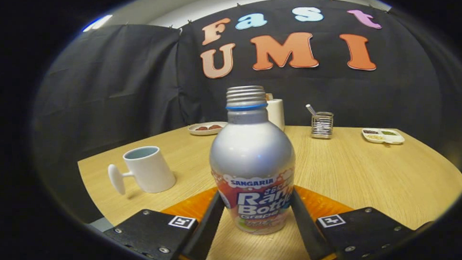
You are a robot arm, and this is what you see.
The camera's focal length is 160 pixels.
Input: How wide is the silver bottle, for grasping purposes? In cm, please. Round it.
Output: 6 cm.
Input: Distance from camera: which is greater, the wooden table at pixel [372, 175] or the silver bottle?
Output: The wooden table.
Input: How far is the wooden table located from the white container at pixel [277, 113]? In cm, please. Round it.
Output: 39 cm.
